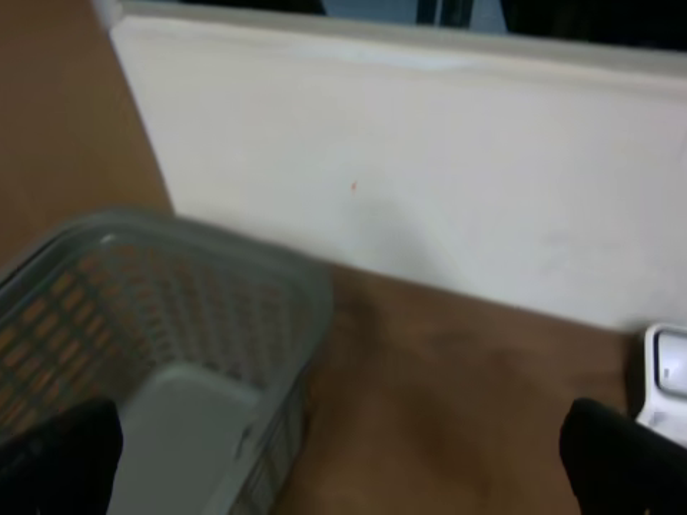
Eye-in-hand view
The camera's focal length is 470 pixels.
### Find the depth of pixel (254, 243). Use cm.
44.6cm

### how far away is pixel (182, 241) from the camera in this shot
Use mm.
462mm

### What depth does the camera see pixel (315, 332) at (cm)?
36.7cm

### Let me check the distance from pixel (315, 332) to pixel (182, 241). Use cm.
18.5cm

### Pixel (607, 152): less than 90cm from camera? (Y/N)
Y

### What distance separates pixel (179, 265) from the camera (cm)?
48.7cm

